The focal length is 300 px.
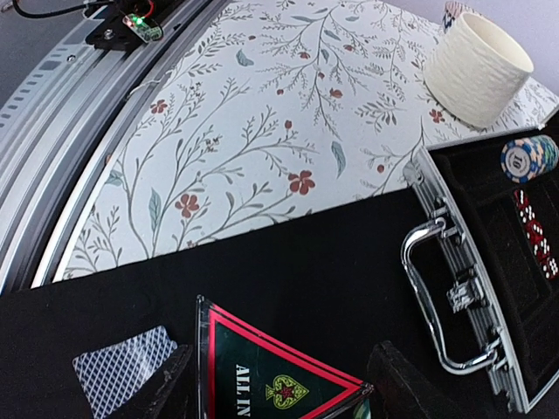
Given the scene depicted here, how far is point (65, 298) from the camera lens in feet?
0.47

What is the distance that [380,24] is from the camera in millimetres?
315

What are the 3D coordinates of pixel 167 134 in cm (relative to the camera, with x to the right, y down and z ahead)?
(-8.4, -5.4, 20.4)

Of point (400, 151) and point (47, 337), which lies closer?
point (47, 337)

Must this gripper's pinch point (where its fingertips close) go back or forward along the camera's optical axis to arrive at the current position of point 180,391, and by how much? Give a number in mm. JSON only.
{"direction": "back", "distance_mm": 26}

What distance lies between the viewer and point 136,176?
7.36 inches

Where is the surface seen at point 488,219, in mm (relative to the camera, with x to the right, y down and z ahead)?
(169, 9, 202)

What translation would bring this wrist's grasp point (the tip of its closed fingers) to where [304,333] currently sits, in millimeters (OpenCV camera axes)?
(12, 19, 64)

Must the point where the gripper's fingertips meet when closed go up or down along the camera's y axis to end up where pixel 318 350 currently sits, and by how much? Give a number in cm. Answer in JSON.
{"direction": "down", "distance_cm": 2.8}

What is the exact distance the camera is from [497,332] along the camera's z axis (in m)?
0.14

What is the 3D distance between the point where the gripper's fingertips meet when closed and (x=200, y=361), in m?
0.03

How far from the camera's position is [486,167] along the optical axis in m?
0.22

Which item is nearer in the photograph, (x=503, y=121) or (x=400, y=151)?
(x=400, y=151)

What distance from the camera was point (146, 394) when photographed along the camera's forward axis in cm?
6.1

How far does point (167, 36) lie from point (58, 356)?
29.4 cm

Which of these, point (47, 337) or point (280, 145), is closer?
point (47, 337)

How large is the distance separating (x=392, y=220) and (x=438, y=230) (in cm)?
3.4

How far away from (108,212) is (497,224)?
0.961 ft

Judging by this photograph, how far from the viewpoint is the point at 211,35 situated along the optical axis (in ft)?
0.86

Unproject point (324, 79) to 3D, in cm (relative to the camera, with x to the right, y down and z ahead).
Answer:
(3.9, -11.5, 24.9)

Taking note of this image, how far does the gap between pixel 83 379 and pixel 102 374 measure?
1.2cm

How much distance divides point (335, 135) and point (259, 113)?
0.200 feet

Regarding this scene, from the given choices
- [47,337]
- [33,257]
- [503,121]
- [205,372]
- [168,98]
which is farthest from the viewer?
[503,121]

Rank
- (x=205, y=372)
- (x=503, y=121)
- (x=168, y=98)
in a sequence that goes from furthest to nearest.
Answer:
(x=503, y=121) > (x=168, y=98) > (x=205, y=372)

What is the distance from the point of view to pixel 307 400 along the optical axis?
0.273 feet

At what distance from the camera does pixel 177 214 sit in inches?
7.08

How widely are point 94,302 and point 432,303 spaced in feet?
0.68
